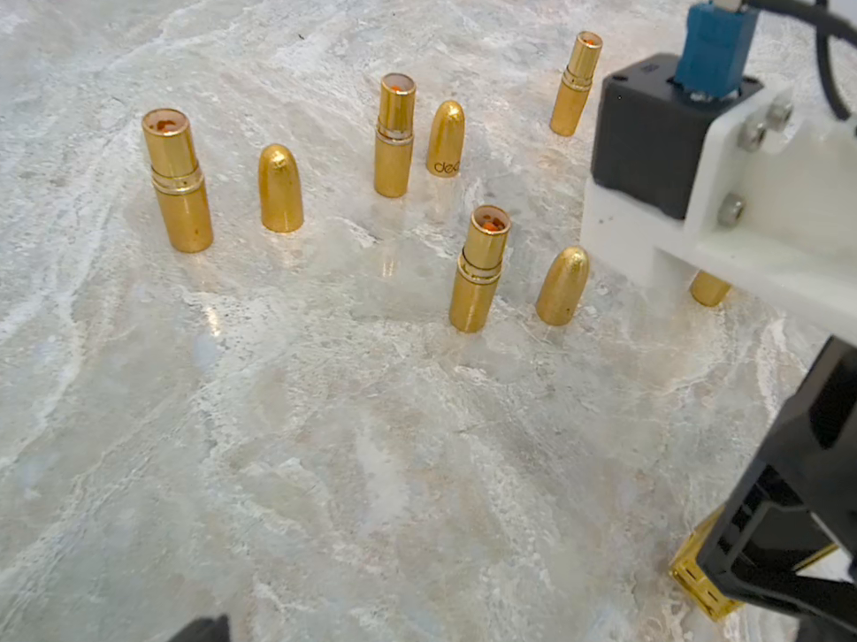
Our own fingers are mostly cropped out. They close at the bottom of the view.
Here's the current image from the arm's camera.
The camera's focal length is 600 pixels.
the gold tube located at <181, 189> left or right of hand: left
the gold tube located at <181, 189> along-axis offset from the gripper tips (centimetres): 18
